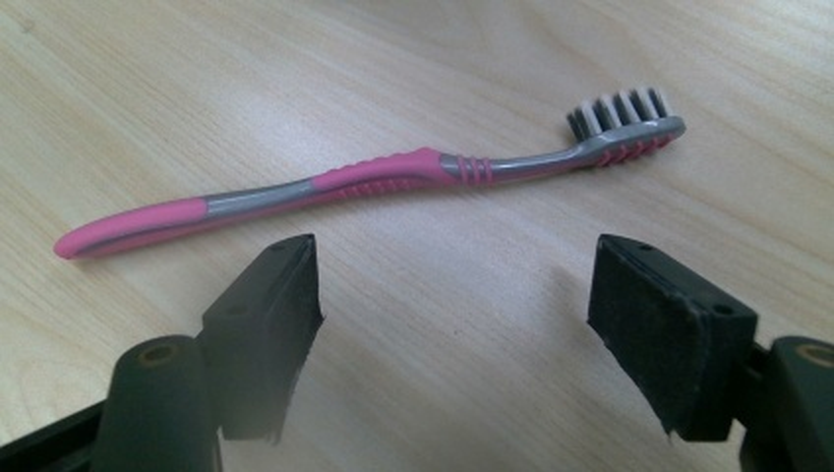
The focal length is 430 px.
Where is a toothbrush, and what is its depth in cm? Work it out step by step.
Location: (624, 124)
Edges: (82, 257), (673, 114)
Apparent size = sqrt((673 - 82)^2 + (257 - 114)^2) = 608 px
Physical size: about 17.9 cm
Depth = focal length * physical size / apparent size = 430 * 17.9 / 608 = 12.7 cm
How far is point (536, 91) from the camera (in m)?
0.138
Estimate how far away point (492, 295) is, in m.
0.122
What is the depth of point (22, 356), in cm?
12.8
